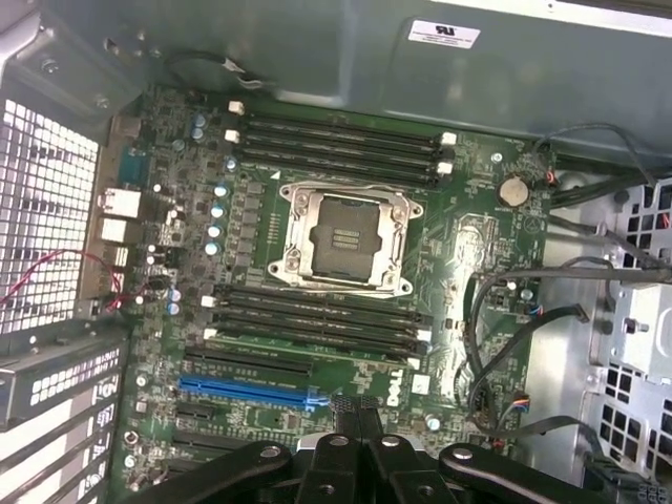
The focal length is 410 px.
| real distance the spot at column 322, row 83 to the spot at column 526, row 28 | 12.9 cm |
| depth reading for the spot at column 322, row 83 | 26.5 cm |
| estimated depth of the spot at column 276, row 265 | 29.4 cm |
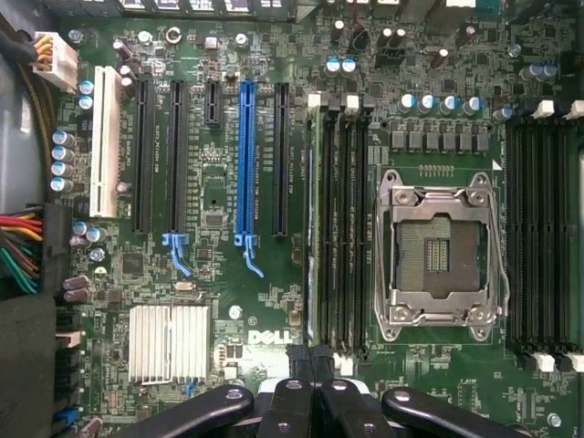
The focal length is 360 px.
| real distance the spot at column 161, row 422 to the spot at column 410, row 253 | 17.1 cm |
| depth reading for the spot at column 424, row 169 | 21.9 cm |
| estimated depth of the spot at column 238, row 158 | 21.0 cm |
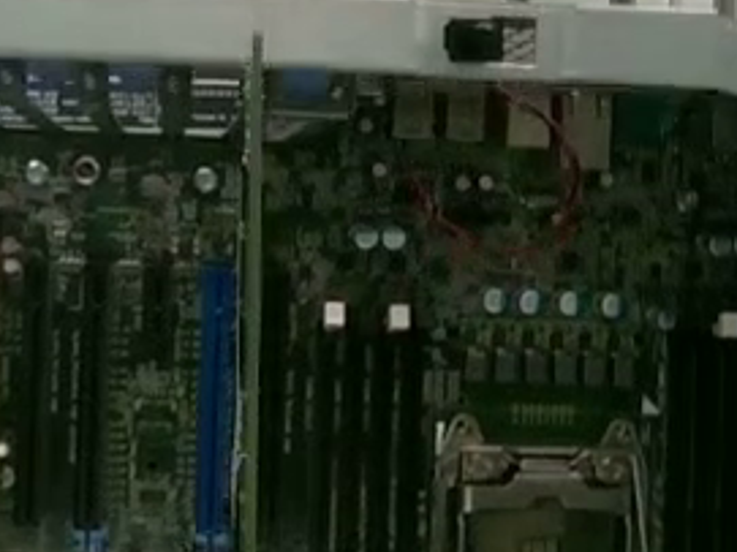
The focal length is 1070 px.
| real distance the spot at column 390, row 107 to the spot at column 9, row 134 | 13.1 cm |
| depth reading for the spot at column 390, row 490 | 38.4 cm |
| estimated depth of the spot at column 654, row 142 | 39.6 cm |
